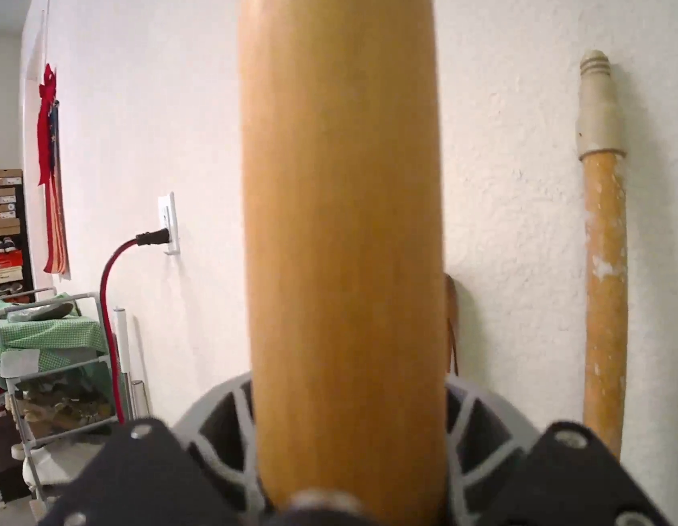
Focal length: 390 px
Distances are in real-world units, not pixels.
The estimated distance from the spot at pixel [483, 316] to the spot at pixel [617, 170] is 6.3 inches.
Of the spot at pixel [617, 170] and the spot at pixel [483, 316], the one nearer the lens is the spot at pixel [617, 170].
In the real scene, the spot at pixel [102, 6] and the spot at pixel [73, 438] are separated by 51.2 inches, point to point.
The spot at pixel [102, 6] has a depth from the camera of 40.0 inches.
Of the spot at pixel [73, 438] and the spot at pixel [1, 400], the one nearer the lens is the spot at pixel [73, 438].
The real-world distance between the spot at pixel [1, 400] and the spot at pixel [540, 126] is approximately 154.5 inches.
